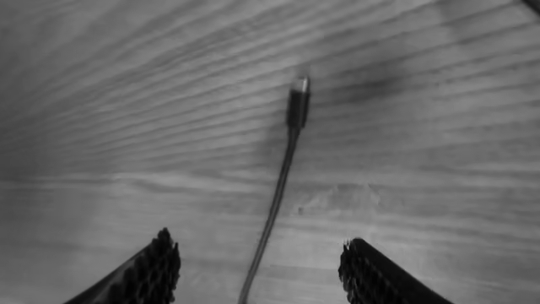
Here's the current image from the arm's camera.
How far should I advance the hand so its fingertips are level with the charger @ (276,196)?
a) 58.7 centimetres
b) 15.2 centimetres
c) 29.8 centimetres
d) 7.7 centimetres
d
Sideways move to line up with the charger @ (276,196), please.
right: 0.6 centimetres
